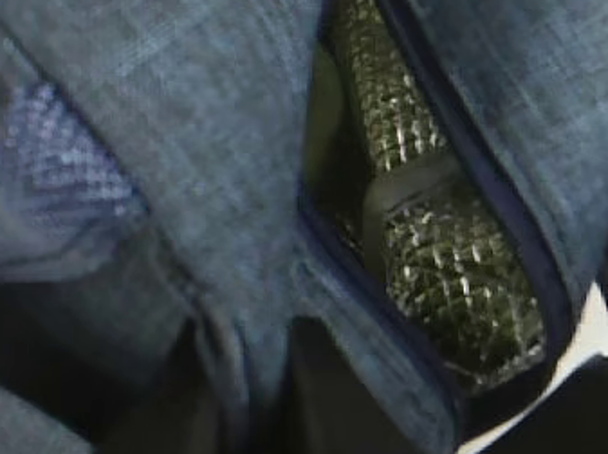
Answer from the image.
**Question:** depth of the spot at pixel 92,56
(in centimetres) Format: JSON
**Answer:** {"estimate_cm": 9.9}

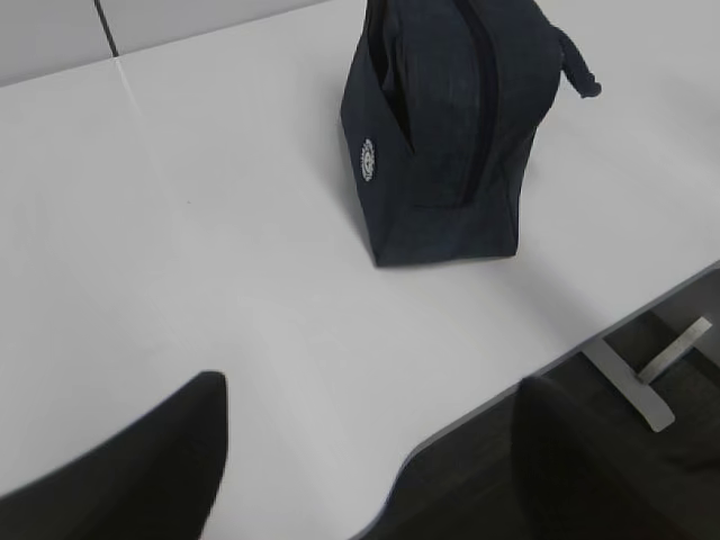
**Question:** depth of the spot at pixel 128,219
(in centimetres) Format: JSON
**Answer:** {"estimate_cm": 46.8}

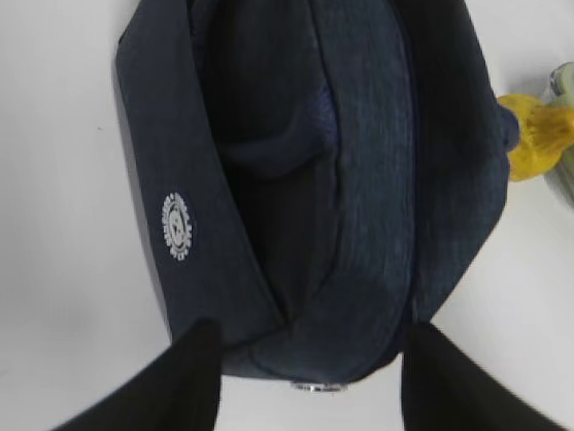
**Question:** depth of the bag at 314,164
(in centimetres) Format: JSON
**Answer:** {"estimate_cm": 18.4}

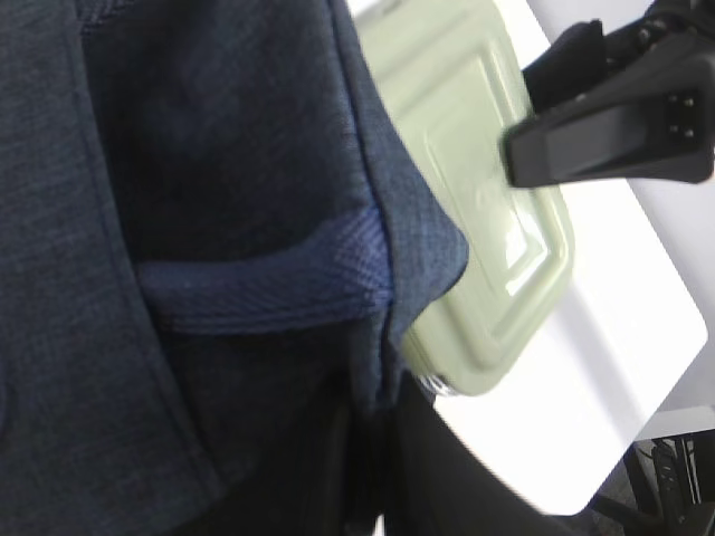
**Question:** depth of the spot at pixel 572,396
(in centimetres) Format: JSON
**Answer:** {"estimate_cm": 45.7}

